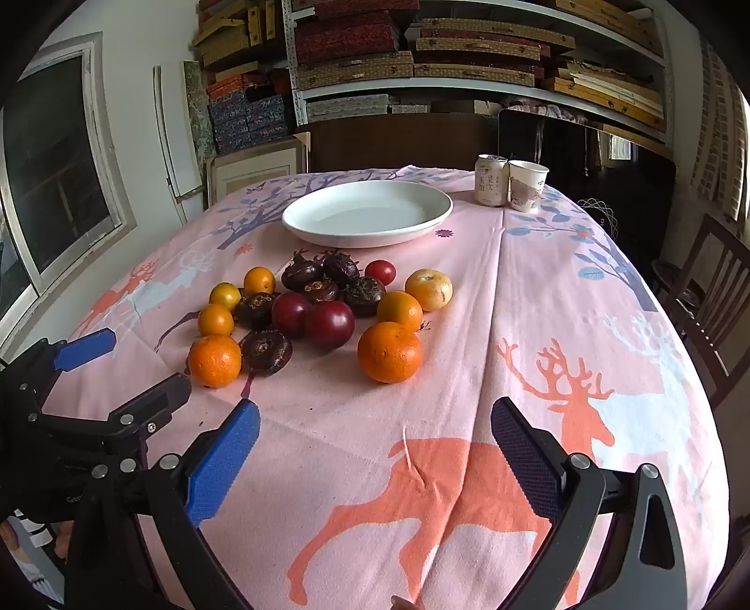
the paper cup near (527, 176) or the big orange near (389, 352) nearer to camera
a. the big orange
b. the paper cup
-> a
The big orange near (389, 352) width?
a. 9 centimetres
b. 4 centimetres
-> b
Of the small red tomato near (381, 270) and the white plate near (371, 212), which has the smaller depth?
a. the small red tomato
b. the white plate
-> a
